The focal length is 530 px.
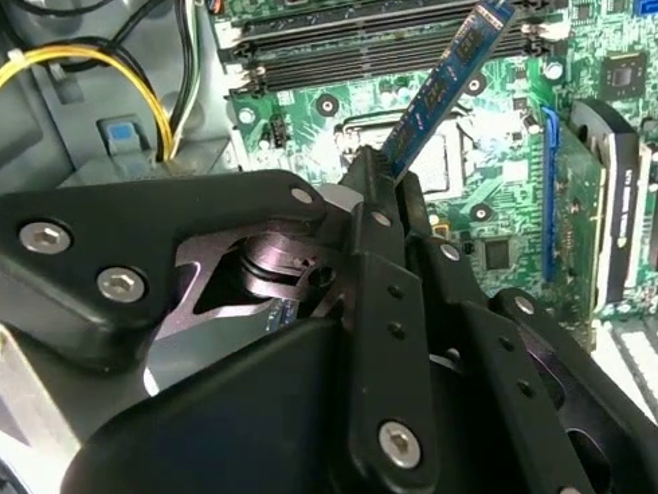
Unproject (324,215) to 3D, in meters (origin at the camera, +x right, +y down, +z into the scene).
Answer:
(-0.001, -0.007, 0.119)

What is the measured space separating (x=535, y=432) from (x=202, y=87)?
0.254m

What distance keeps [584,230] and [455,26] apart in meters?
0.112

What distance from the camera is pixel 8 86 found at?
0.271 meters

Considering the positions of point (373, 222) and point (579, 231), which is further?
point (579, 231)

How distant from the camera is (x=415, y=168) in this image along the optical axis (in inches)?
11.12

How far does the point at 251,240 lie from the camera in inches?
4.40

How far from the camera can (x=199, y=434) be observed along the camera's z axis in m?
0.065

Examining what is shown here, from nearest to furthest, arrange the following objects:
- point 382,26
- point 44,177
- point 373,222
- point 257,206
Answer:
point 257,206 < point 373,222 < point 382,26 < point 44,177

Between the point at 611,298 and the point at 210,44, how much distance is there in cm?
23.0

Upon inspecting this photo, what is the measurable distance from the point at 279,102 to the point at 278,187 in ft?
0.565

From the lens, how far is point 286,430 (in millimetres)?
70

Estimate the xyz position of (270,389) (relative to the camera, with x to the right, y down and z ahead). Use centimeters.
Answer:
(-0.8, 2.0, 7.5)

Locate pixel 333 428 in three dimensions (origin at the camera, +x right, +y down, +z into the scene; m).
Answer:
(0.001, 0.024, 0.071)

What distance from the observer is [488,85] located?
0.857 ft

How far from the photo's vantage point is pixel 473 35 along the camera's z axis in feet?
0.473

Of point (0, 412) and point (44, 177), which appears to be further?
point (44, 177)

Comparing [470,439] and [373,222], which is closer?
[470,439]

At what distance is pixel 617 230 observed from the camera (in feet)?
0.723

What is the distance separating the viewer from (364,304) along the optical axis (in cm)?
8.9

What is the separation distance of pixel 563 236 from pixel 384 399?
0.750 ft

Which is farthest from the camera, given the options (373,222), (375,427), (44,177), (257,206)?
(44,177)

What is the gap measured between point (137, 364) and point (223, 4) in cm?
21.5
